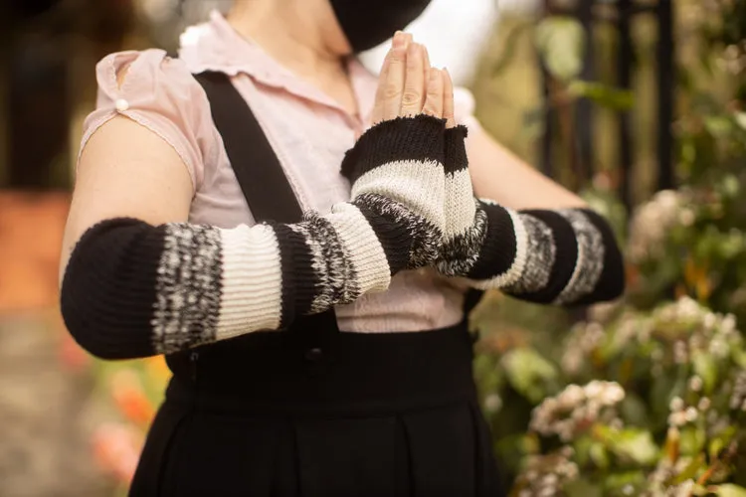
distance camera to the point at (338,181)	1102 millimetres
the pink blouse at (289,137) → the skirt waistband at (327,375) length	217 millimetres
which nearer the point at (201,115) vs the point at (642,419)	the point at (201,115)
